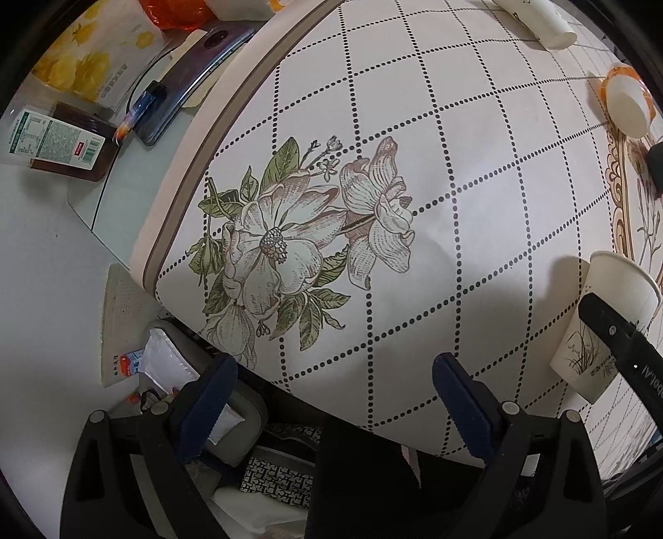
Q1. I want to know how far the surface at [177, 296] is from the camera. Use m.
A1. 0.175 metres

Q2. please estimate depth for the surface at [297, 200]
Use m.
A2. 0.156 metres

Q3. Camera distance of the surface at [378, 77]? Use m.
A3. 0.140 metres

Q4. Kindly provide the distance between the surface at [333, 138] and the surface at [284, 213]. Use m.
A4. 0.060 metres

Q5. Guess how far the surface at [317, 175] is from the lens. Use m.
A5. 0.152 metres

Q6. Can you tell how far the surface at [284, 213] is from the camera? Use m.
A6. 0.158 metres

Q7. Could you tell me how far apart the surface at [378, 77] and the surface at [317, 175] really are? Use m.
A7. 0.094 metres

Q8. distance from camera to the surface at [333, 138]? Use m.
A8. 0.150 metres

